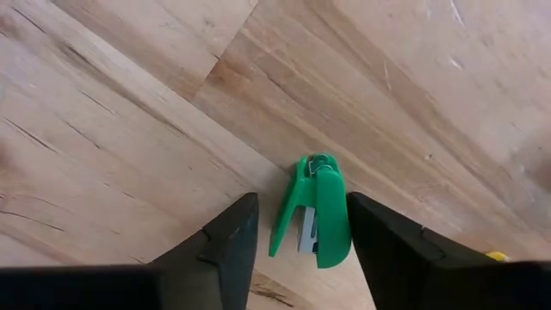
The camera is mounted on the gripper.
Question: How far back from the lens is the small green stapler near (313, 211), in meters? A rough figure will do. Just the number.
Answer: 0.09

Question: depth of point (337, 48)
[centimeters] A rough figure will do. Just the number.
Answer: 9

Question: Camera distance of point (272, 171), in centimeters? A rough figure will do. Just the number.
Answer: 10

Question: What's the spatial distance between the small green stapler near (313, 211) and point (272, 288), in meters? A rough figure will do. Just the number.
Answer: 0.05

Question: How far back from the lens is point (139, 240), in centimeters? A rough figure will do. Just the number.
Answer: 11

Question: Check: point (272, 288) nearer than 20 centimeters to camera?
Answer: Yes.

